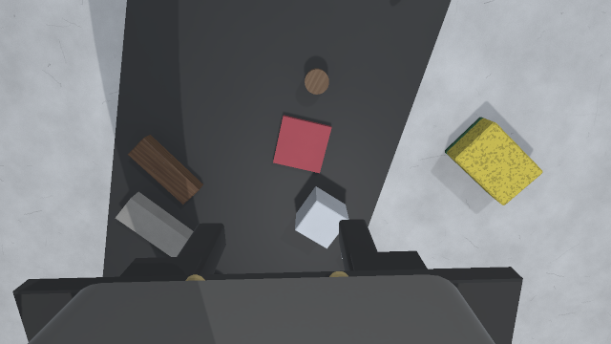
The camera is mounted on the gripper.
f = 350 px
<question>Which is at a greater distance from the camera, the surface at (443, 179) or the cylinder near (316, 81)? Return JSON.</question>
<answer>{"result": "surface at (443, 179)"}</answer>
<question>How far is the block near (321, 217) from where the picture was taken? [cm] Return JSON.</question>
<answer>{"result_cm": 38.7}</answer>
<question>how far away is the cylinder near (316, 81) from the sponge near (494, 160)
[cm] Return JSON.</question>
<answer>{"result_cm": 20.9}</answer>
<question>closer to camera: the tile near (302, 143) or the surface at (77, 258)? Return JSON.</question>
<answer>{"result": "tile near (302, 143)"}</answer>
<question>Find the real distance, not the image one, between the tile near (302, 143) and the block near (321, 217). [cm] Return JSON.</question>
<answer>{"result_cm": 8.6}</answer>
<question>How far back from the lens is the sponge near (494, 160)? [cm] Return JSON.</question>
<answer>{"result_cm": 37.7}</answer>
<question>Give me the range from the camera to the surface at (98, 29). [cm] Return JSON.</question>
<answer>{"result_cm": 36.8}</answer>
